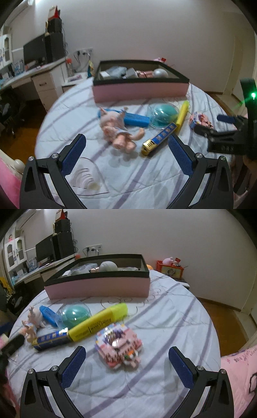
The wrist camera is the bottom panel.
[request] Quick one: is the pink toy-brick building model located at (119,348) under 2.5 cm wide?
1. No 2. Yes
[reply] 1
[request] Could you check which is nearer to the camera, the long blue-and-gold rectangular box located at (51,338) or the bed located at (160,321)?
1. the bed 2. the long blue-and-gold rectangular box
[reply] 2
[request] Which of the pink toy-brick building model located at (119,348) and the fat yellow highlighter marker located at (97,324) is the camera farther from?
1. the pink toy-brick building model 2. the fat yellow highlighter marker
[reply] 2
